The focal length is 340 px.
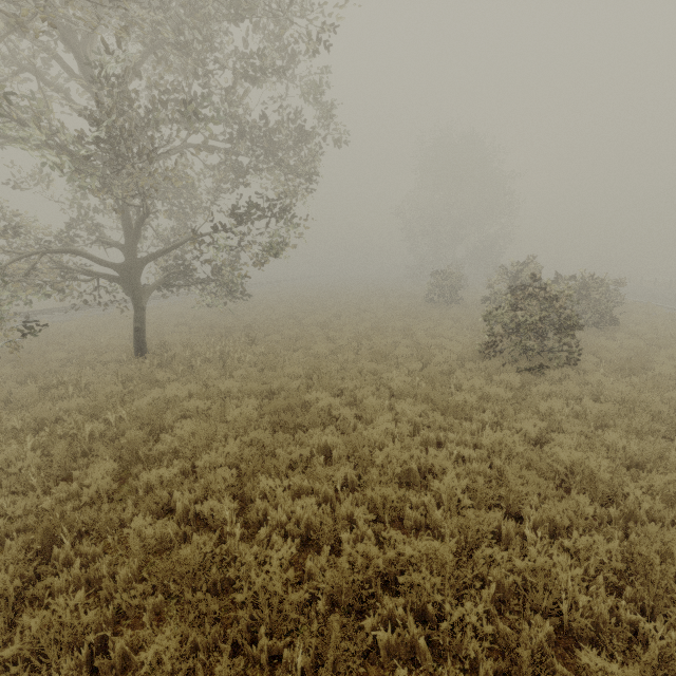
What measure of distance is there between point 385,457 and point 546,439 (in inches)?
148

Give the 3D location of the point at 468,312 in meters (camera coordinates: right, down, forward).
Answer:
(8.25, -1.64, 21.38)

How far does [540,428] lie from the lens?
7387 millimetres

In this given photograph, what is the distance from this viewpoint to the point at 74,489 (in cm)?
544

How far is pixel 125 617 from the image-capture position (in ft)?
12.3

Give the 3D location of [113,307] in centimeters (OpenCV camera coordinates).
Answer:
(-1705, -229, 2567)

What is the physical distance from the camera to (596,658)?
2895mm

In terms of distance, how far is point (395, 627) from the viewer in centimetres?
357

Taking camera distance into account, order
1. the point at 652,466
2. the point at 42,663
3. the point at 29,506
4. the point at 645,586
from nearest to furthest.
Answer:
1. the point at 42,663
2. the point at 645,586
3. the point at 29,506
4. the point at 652,466

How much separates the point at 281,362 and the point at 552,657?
933cm

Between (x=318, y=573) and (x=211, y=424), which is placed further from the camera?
(x=211, y=424)

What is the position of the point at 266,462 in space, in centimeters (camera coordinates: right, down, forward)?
(-122, 212, 576)

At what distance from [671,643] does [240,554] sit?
451cm

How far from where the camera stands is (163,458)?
6664mm

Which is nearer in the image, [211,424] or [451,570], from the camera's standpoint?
[451,570]

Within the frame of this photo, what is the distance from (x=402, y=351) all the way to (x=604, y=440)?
22.5 ft

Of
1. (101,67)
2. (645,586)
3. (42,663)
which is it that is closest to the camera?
(42,663)

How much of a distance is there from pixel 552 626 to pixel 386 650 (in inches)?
69.0

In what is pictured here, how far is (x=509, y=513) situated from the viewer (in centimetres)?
516

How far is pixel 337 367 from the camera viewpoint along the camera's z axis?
37.3 ft

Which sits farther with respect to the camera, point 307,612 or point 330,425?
point 330,425

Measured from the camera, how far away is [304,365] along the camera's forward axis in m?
11.4
